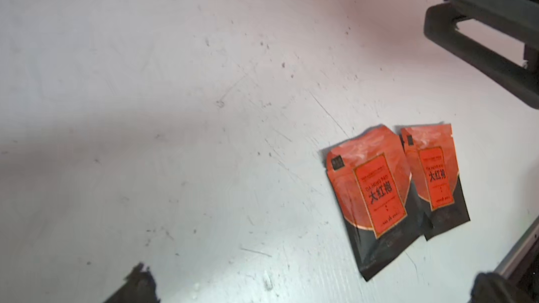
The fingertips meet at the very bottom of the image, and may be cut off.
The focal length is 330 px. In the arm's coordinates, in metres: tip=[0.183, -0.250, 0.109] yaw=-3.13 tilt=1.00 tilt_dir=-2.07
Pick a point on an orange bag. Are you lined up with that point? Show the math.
Orange bag: at (367, 168)
Going straight down, the gripper lands at: (196, 267)
Error right in the picture ≈ 0.122 m
Error up in the picture ≈ 0.059 m
Picture right, in the arm's axes = (cos(yaw), sin(yaw)) = (cos(-3.13), sin(-3.13)) = (-1.000, -0.012)
Picture up, in the arm's axes = (-sin(yaw), cos(yaw)) = (0.012, -1.000)
Move = error right × picture right + error up × picture up = 0.122 × (-1.000, -0.012) + 0.059 × (0.012, -1.000) = (-0.121, -0.060) m
New position = tip + move = (0.183, -0.250) + (-0.121, -0.060) = (0.062, -0.310) m
Length of the move = √((-0.121)² + (-0.060)²) = 0.135 m
Lined up (within 0.02 m)? 0.135 ≥ 0.02, so no
